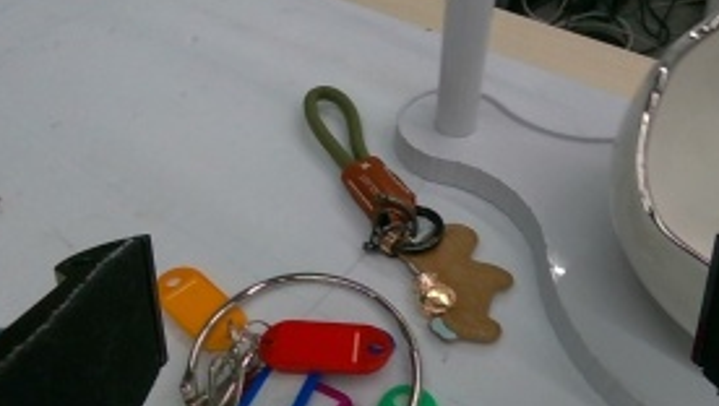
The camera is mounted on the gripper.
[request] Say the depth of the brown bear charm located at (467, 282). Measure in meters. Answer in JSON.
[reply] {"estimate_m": 0.229}
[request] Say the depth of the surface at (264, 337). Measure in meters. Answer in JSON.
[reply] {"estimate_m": 0.206}
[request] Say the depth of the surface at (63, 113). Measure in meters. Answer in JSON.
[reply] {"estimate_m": 0.321}
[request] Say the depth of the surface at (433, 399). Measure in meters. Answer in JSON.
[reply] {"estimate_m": 0.198}
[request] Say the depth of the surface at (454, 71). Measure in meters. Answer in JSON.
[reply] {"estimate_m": 0.252}
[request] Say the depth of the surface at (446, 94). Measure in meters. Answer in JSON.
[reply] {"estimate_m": 0.262}
